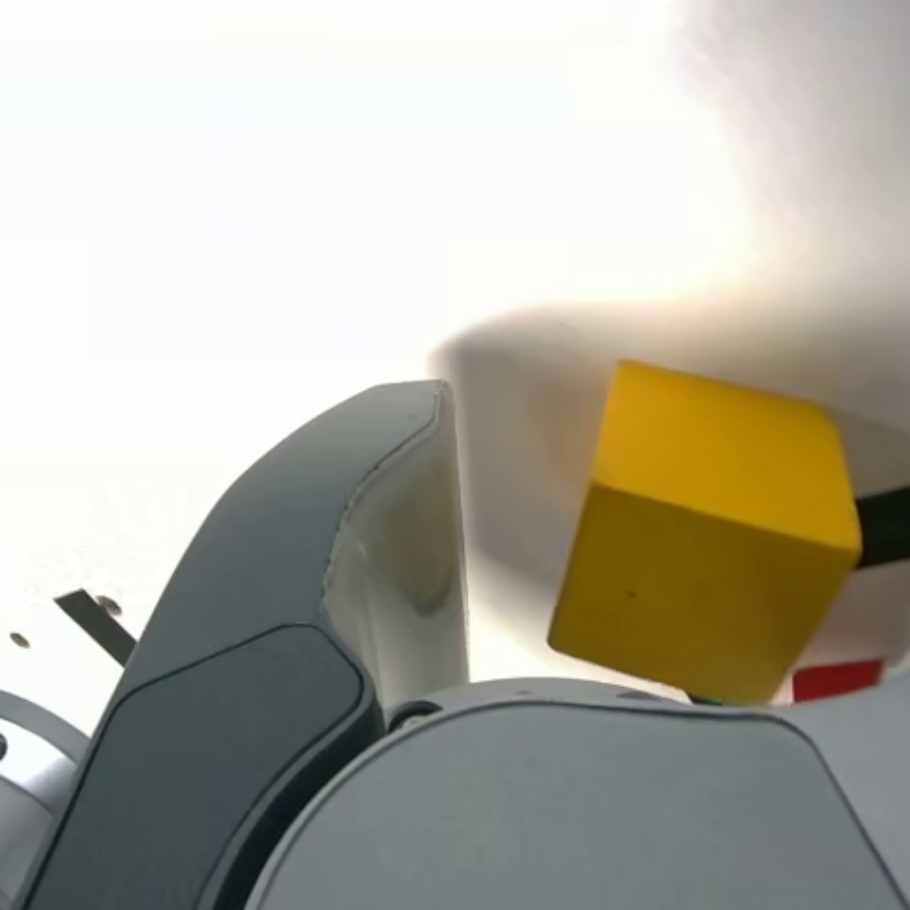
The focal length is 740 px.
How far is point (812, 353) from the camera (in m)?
0.131
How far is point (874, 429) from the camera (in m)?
0.135
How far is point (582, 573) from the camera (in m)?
0.123
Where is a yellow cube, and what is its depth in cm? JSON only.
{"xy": [708, 531], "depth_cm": 11.1}
